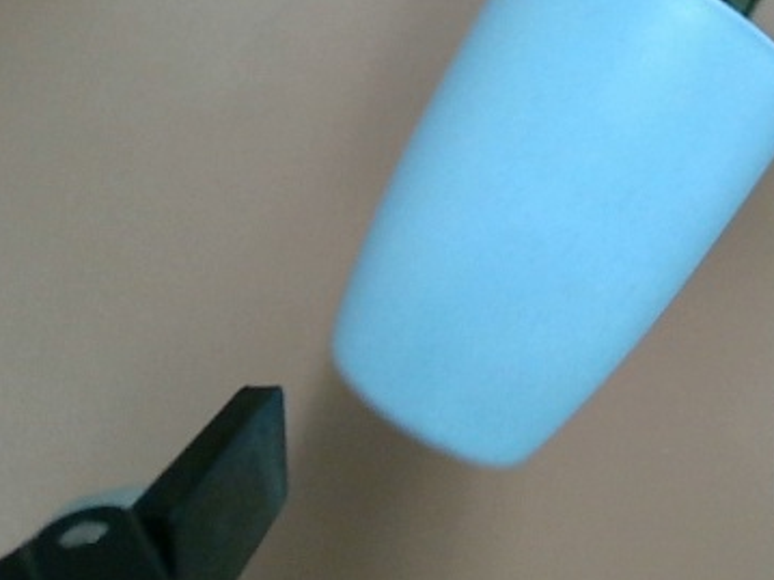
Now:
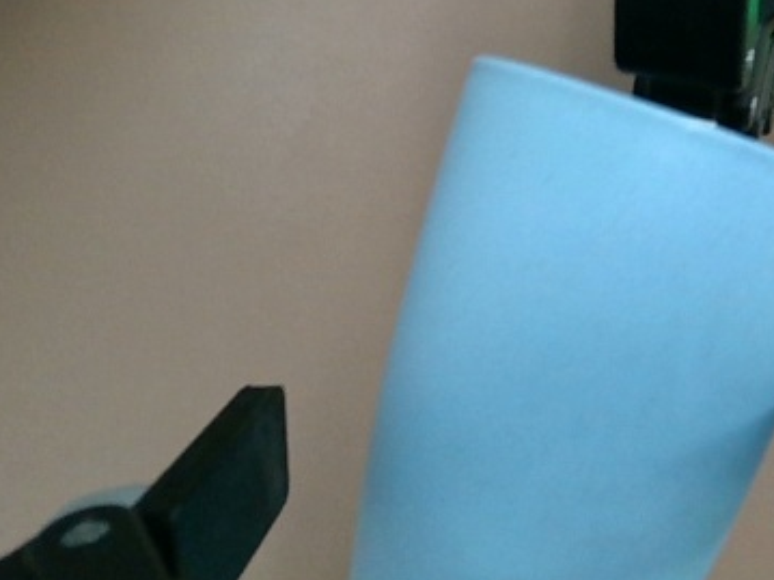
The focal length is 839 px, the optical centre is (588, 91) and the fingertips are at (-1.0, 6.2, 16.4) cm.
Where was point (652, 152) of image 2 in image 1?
[672, 10]
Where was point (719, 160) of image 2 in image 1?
[721, 27]
